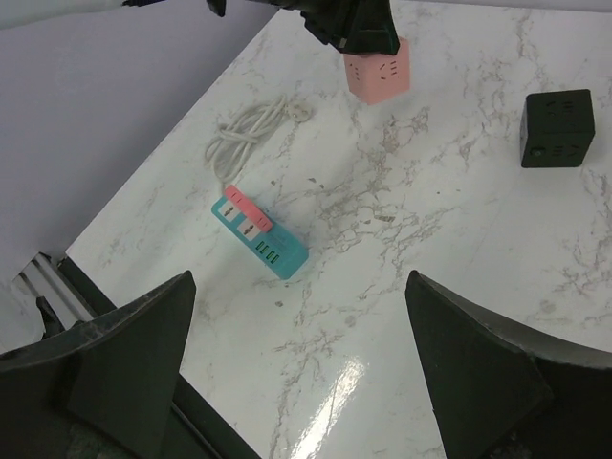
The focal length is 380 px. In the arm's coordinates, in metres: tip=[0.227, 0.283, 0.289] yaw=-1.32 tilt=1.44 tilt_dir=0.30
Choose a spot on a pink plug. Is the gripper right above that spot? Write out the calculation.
Pink plug: pixel (378, 75)
Where the gripper would land: (399, 390)
Gap right in the image ≈ 0.038 m (measured in the arm's xy plane; from this camera angle, the point appears left of the landing spot)
Gap up in the image ≈ 0.322 m
Image right, in the arm's axes = (cos(yaw), sin(yaw)) = (cos(-1.32), sin(-1.32)) = (0.248, -0.969)
Image up, in the arm's axes = (-sin(yaw), cos(yaw)) = (0.969, 0.248)
Move = gap right * image right + gap up * image up = 0.038 * (0.248, -0.969) + 0.322 * (0.969, 0.248) = (0.321, 0.043) m
New position = tip + move = (0.227, 0.283) + (0.321, 0.043) = (0.548, 0.326) m
Distance to move = sqrt(0.321^2 + 0.043^2) = 0.324 m
Lined up (within 0.02 m)? 0.324 >= 0.02, so no
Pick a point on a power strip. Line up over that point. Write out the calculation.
Power strip: pixel (258, 232)
Where the gripper would land: (399, 390)
Gap right in the image ≈ -0.147 m
Gap up in the image ≈ 0.195 m
Image right, in the arm's axes = (cos(yaw), sin(yaw)) = (cos(-1.32), sin(-1.32)) = (0.248, -0.969)
Image up, in the arm's axes = (-sin(yaw), cos(yaw)) = (0.969, 0.248)
Move = gap right * image right + gap up * image up = -0.147 * (0.248, -0.969) + 0.195 * (0.969, 0.248) = (0.152, 0.191) m
New position = tip + move = (0.227, 0.283) + (0.152, 0.191) = (0.379, 0.474) m
Distance to move = sqrt(0.152^2 + 0.191^2) = 0.244 m
Lined up before the move (within 0.02 m)? 0.244 >= 0.02, so no
